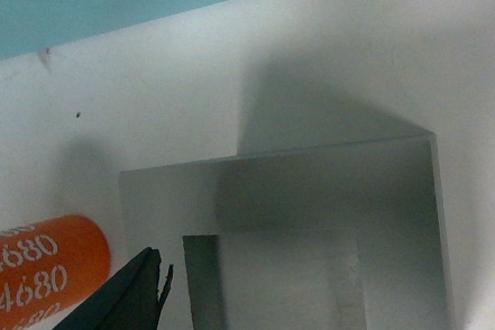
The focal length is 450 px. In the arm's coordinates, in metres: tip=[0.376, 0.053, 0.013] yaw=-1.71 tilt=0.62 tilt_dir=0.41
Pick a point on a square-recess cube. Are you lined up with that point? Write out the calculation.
Square-recess cube: pixel (387, 212)
Going straight down, the gripper lands at: (337, 240)
Gap right in the picture ≈ 0.013 m
Gap up in the picture ≈ 0.008 m
Picture right, in the arm's axes = (cos(yaw), sin(yaw)) = (cos(-1.71), sin(-1.71)) = (-0.139, -0.990)
Picture up, in the arm's axes = (-sin(yaw), cos(yaw)) = (0.990, -0.139)
Move = gap right × picture right + gap up × picture up = 0.013 × (-0.139, -0.990) + 0.008 × (0.990, -0.139) = (0.006, -0.014) m
Target = tip + move = (0.376, 0.053) + (0.006, -0.014) = (0.382, 0.039) m
Length of the move = √(0.006² + (-0.014)²) = 0.015 m
Lined up (within 0.02 m)? 0.015 < 0.02, so yes
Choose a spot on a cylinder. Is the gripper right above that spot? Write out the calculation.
Cylinder: pixel (11, 286)
Going straight down, the gripper lands at: (337, 240)
Gap right in the picture ≈ -0.139 m
Gap up in the picture ≈ -0.037 m
Picture right, in the arm's axes = (cos(yaw), sin(yaw)) = (cos(-1.71), sin(-1.71)) = (-0.139, -0.990)
Picture up, in the arm's axes = (-sin(yaw), cos(yaw)) = (0.990, -0.139)
Move = gap right × picture right + gap up × picture up = -0.139 × (-0.139, -0.990) + (-0.037) × (0.990, -0.139) = (-0.017, 0.143) m
Target = tip + move = (0.376, 0.053) + (-0.017, 0.143) = (0.359, 0.196) m
Length of the move = √((-0.017)² + 0.143²) = 0.144 m
Lined up (within 0.02 m)? 0.144 ≥ 0.02, so no
